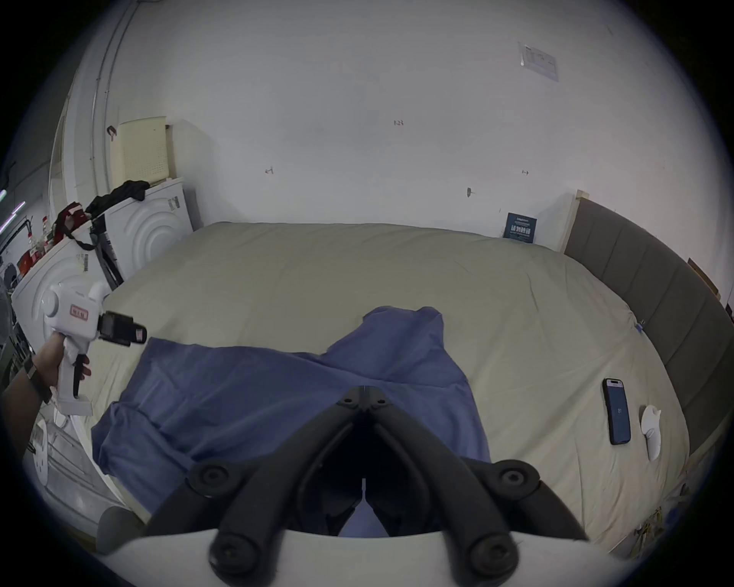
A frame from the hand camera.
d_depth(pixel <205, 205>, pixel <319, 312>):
64.0 centimeters
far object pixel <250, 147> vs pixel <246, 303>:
pixel <250, 147>
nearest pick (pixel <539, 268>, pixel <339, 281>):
pixel <339, 281>
